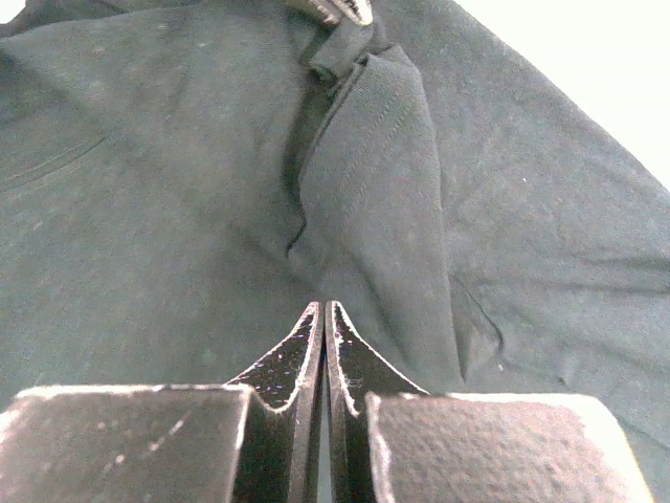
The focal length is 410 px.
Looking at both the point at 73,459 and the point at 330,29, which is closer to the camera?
the point at 73,459

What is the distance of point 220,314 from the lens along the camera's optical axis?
0.159 m

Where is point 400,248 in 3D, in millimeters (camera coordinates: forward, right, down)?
(163, 26, -2)

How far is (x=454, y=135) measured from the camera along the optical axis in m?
0.186

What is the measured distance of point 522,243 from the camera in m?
0.190

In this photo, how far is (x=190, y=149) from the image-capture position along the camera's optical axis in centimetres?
15.7

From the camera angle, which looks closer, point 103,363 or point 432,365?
point 103,363

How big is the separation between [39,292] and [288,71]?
126 mm

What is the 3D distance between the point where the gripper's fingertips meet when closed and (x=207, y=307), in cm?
4.6

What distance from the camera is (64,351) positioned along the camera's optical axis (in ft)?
0.478

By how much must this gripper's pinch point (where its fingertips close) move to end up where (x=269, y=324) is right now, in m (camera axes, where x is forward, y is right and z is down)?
(0.014, -0.022, 0.007)

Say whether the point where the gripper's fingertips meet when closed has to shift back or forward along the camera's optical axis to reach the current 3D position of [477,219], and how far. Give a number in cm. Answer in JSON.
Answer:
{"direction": "forward", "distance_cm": 3.6}

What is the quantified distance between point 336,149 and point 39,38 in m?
0.114

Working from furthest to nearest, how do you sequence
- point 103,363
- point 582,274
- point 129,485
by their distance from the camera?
point 582,274, point 103,363, point 129,485

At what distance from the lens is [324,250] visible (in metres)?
0.167

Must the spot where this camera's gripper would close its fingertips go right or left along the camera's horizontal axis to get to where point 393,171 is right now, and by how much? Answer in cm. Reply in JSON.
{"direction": "right", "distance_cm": 2.7}

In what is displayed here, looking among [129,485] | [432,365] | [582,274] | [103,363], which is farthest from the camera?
[582,274]

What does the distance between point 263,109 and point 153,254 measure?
0.071 meters

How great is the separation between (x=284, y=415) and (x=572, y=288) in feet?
0.630

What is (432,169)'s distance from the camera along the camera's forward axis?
16.6 cm

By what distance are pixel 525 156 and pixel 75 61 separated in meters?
0.191

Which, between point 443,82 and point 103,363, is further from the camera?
point 443,82

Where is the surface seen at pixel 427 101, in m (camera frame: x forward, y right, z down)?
(0.185, 0.042, -0.069)

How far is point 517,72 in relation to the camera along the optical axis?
192mm

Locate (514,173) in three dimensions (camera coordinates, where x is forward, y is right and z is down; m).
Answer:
(0.191, 0.084, -0.038)

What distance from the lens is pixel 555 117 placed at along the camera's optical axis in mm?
197
